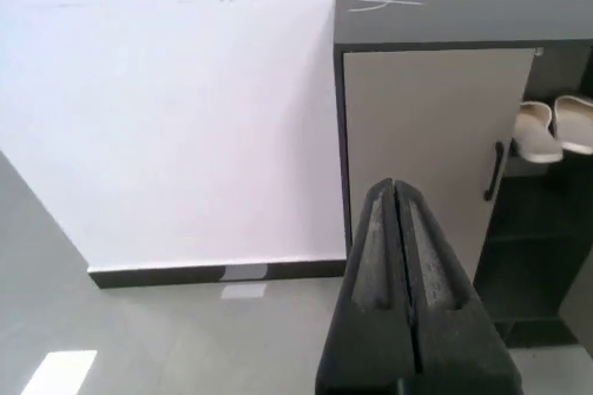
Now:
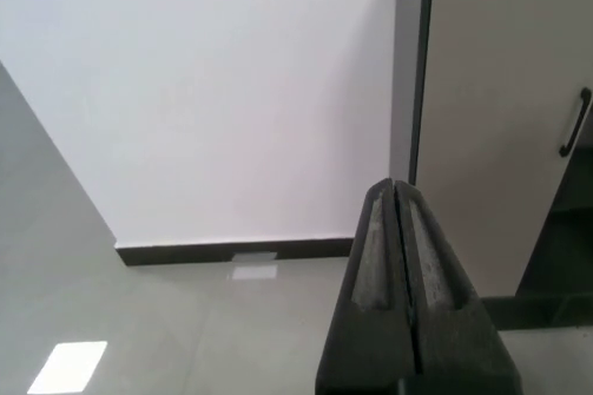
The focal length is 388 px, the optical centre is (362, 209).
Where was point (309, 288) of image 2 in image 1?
[275, 309]
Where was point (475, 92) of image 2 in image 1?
[393, 150]
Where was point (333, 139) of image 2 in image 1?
[290, 172]
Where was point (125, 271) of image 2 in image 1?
[98, 294]
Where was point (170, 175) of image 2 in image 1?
[137, 206]
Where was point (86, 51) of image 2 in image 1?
[49, 98]
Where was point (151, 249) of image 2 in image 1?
[124, 273]
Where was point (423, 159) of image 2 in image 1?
[354, 206]
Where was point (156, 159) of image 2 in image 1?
[122, 192]
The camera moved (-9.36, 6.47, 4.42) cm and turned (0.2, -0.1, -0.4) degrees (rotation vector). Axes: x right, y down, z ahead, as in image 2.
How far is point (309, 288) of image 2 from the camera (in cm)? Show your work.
Same point in image 1: (275, 309)
Lens distortion: small
Without the rotation = (275, 309) rotated by (-0.2, 0.1, 0.4) degrees = (275, 310)
Shift in x = 275 - 309 = -34 px
Pixels from centre = 275 - 362 = -87 px
Depth = (focal length × move right - pixels from centre × move ahead) / shift = (388 × (-9.36) - (-87) × 4.42) / (-34) = (-3631.68 - (-384.54)) / (-34) = -3247.14 / (-34) = 95.5 cm
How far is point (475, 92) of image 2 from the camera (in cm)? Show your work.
Same point in image 1: (393, 150)
Lens distortion: small
Without the rotation = (393, 150) rotated by (-0.2, 0.1, 0.4) degrees = (394, 152)
Shift in x = 394 - 475 = -81 px
Pixels from centre = 394 - 362 = 32 px
Depth = (focal length × move right - pixels from centre × move ahead) / shift = (388 × (-9.36) - 32 × 4.42) / (-81) = (-3631.68 - 141.44) / (-81) = -3773.12 / (-81) = 46.6 cm
